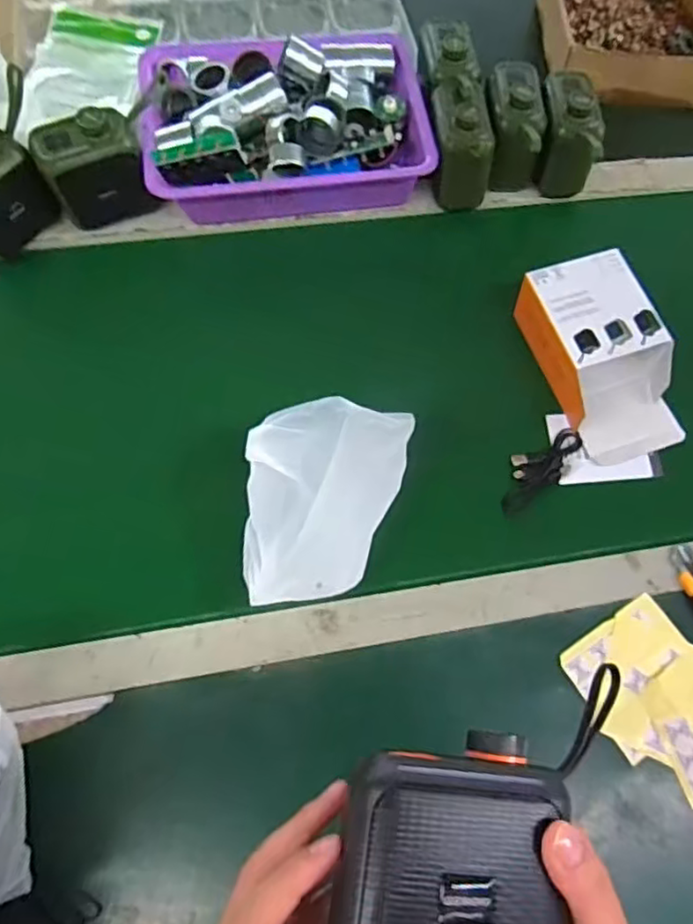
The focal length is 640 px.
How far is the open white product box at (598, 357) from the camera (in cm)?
59.4
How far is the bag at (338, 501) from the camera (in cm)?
51.6
